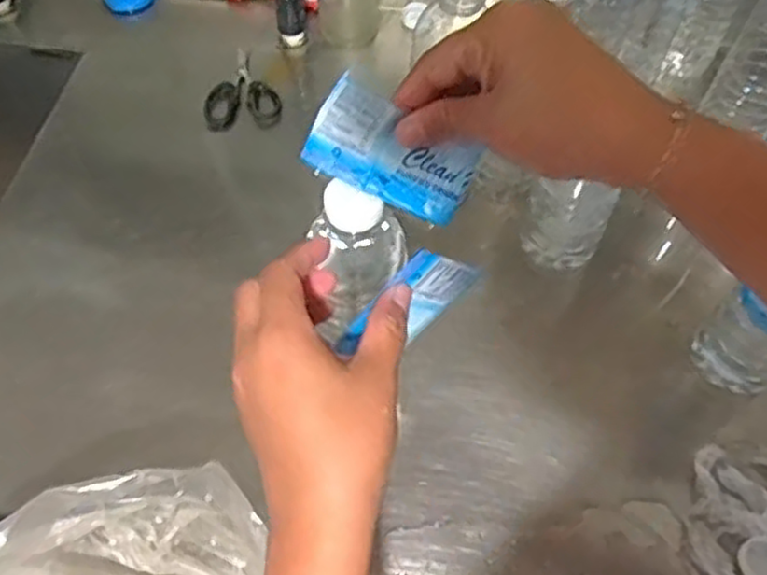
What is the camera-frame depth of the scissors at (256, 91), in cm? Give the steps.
Edge pixels: (241, 49), (211, 130)
Physical size across the view: about 8.4 cm
Size in pixels = sqrt((241 - 211)^2 + (130 - 49)^2) = 86 px
Focal length: about 720 px
Distance from the camera = focal length * physical size / size in pixels = 720 * 8.4 / 86 = 70.3 cm
